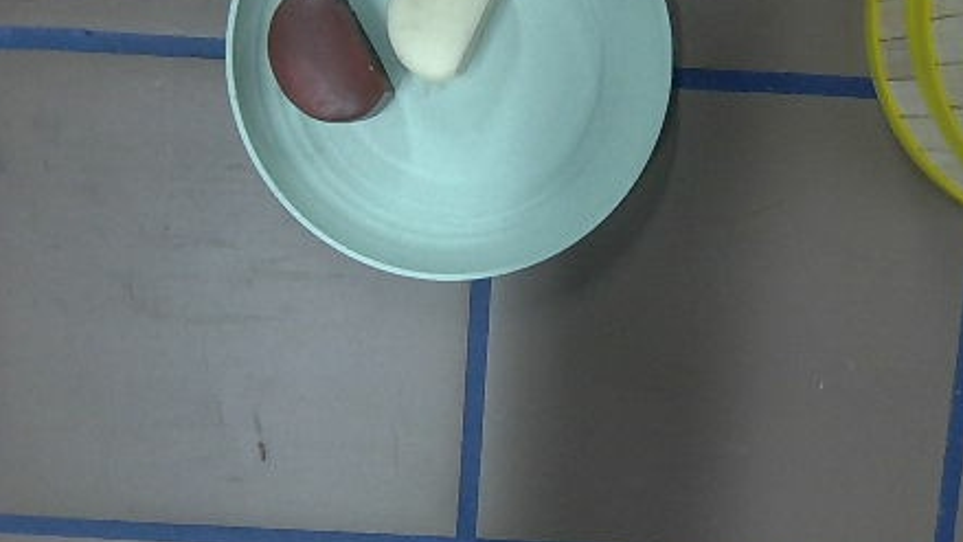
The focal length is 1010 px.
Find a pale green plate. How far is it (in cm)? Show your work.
Location: (492, 167)
Opposite edges: (227, 54), (670, 54)
Size in pixels = 670 - 227 = 443 px
Physical size ≈ 19.7 cm
Distance = focal length · physical size / size in pixels = 1010 · 19.7 / 443 = 44.9 cm
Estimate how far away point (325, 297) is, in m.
0.490
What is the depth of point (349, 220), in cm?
47.2
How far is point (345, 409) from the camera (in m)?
0.497
